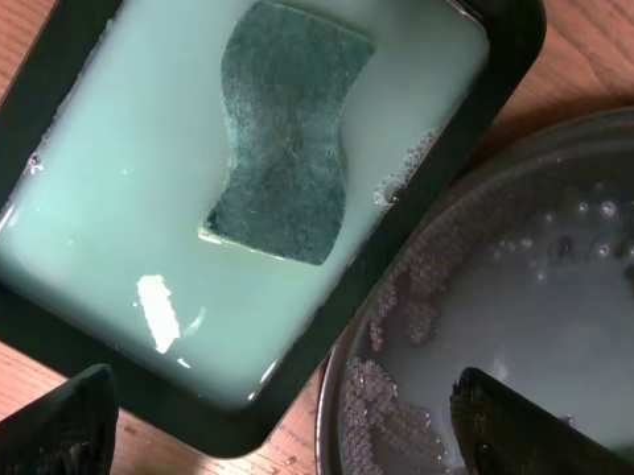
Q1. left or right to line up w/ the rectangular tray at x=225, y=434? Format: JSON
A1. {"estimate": "left"}

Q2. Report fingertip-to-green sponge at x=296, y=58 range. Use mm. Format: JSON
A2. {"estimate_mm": 155}

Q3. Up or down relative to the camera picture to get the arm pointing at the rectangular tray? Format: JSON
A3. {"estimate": "down"}

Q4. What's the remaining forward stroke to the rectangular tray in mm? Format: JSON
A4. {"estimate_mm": 97}

